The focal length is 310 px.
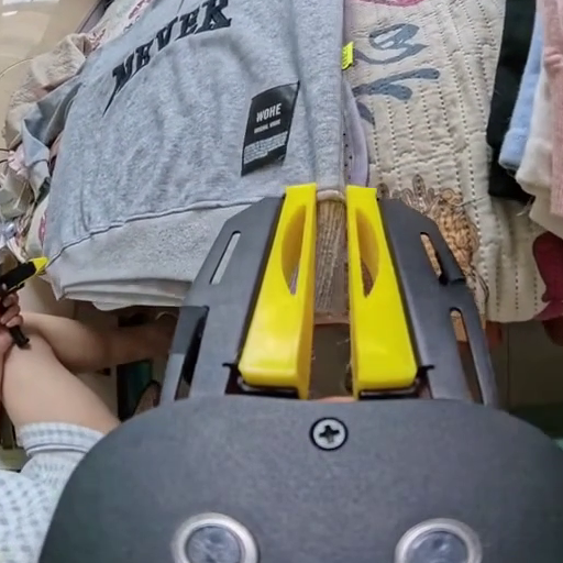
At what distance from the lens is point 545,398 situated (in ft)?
1.867

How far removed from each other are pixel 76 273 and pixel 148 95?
1.086ft

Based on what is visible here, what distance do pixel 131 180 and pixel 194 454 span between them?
0.460m

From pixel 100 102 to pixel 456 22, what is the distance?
0.776 meters

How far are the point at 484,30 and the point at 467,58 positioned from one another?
0.138 feet

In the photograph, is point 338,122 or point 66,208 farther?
point 66,208

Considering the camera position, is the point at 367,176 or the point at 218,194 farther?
the point at 218,194

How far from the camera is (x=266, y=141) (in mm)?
275

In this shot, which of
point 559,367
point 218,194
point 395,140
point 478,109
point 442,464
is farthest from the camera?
point 559,367

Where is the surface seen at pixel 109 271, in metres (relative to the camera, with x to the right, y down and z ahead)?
(-0.241, -0.003, 0.407)

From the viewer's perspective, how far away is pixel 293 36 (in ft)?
0.904

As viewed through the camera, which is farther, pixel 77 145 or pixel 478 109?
pixel 77 145

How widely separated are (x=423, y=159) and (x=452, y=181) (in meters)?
0.030

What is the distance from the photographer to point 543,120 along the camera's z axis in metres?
0.118

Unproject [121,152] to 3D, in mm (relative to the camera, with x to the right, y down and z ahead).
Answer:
(-287, -205, 472)

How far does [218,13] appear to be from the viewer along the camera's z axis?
0.385 metres

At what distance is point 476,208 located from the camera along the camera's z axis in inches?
7.59

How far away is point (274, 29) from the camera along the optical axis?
30.5 cm

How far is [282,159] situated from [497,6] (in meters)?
0.270

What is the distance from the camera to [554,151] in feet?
0.374

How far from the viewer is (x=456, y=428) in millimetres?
49

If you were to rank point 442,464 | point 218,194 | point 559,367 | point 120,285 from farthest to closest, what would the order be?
point 559,367 → point 120,285 → point 218,194 → point 442,464

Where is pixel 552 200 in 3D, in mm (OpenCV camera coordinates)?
(149, -36, 123)
